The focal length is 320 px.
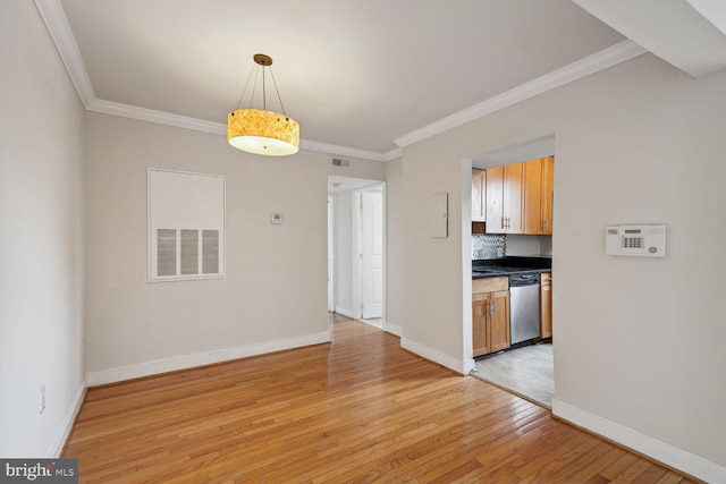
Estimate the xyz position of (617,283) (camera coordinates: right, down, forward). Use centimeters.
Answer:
(168, 28, 214)

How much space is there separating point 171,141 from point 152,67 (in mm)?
1061

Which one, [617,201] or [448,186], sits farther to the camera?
[448,186]

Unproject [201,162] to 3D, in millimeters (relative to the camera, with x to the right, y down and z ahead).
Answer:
(-1727, -848, 3471)

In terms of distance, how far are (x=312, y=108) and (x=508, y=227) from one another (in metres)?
2.94

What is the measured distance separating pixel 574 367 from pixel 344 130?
10.2ft

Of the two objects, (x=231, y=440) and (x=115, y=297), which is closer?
(x=231, y=440)

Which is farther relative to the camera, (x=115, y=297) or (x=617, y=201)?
(x=115, y=297)

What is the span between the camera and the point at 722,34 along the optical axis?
56.2 inches

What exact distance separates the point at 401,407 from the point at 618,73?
2.85 m

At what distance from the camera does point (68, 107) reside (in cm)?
234

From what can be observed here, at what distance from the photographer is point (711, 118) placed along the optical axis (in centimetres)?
178

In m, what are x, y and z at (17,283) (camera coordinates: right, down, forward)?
(-1.56, 0.19, 1.46)

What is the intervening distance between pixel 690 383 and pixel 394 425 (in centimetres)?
180

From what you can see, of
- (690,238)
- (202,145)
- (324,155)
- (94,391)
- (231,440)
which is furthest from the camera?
(324,155)

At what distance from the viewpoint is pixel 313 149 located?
4.14 meters

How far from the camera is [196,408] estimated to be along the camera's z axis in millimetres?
2621

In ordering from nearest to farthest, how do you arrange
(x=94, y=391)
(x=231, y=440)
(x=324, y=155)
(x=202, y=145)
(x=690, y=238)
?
(x=690, y=238)
(x=231, y=440)
(x=94, y=391)
(x=202, y=145)
(x=324, y=155)

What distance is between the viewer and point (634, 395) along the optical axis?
81.5 inches

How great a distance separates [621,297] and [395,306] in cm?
287

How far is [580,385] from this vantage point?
234 centimetres

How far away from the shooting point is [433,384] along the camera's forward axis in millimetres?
3039

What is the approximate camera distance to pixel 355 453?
6.73 ft
